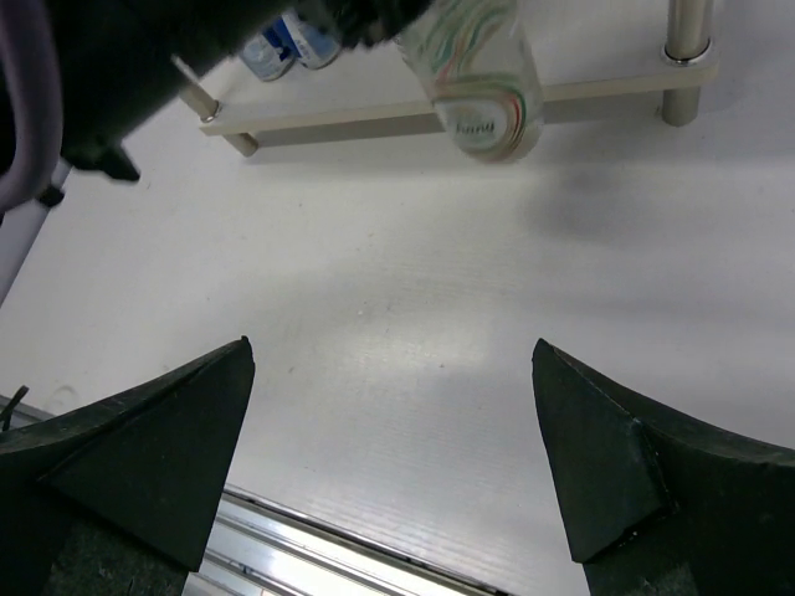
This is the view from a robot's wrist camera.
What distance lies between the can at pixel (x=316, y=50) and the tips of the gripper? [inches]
~16.2 in.
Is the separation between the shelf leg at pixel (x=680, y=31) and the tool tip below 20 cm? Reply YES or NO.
NO.
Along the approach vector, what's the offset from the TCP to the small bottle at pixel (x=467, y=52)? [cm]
~17.3 cm.
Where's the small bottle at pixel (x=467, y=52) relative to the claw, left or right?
Right.
